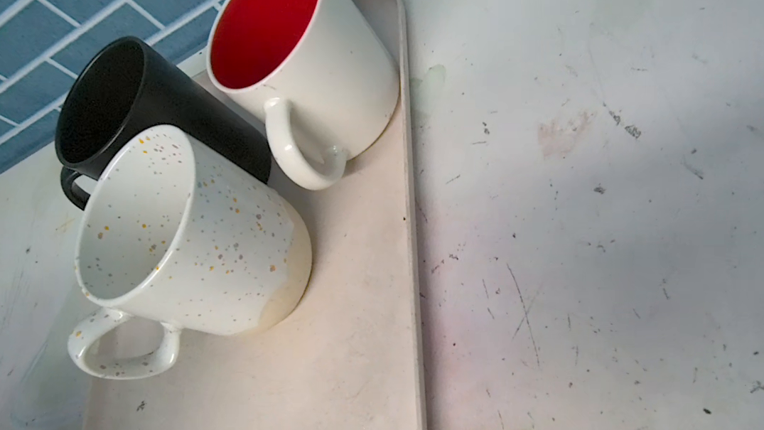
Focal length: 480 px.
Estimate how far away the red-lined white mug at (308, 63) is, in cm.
26.4
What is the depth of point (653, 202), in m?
0.23
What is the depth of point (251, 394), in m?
0.29
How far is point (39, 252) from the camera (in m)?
0.47
